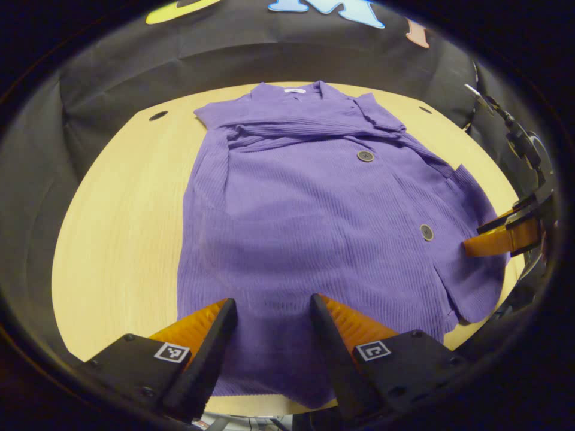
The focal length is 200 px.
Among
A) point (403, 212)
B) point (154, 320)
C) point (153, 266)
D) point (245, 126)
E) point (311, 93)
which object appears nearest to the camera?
point (154, 320)

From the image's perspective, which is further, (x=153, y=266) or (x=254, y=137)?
(x=254, y=137)

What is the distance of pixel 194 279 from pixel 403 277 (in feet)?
0.634

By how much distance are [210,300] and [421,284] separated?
0.197m

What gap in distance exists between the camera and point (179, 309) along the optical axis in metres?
0.128

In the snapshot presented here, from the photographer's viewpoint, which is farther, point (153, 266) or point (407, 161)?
point (407, 161)

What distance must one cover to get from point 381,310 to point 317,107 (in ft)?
1.214

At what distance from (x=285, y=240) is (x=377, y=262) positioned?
89 millimetres

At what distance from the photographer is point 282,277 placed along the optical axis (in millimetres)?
152

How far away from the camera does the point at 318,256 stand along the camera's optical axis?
0.159 m

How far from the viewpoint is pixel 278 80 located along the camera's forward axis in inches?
19.23

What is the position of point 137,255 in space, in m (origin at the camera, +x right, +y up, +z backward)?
(-0.167, -0.050, -0.162)

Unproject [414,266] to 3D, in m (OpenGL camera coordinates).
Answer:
(0.127, -0.055, -0.154)

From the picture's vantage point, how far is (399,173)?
8.88 inches

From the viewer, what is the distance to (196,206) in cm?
18.3

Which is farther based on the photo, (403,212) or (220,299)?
(403,212)

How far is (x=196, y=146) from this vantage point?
0.886ft

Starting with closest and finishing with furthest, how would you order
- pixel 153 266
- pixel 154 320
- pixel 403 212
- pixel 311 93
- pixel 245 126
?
pixel 154 320
pixel 153 266
pixel 403 212
pixel 245 126
pixel 311 93

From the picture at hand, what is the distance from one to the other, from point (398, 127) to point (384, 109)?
0.253 feet

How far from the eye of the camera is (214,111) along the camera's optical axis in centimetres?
30.0

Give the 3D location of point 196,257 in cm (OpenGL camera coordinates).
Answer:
(-8.2, -4.3, -15.6)

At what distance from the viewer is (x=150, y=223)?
0.186m

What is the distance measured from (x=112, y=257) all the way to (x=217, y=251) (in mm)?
153
